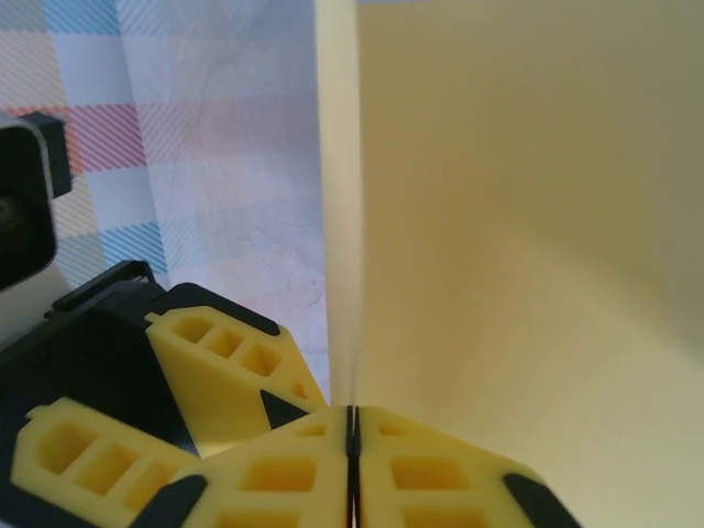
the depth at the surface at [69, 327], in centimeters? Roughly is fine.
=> 13 cm.
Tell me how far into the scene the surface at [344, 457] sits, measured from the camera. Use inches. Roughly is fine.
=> 3 in.
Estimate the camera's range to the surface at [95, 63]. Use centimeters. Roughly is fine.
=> 58 cm.
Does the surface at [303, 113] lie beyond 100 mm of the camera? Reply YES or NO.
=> YES.
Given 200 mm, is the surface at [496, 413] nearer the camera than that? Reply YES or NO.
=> YES.
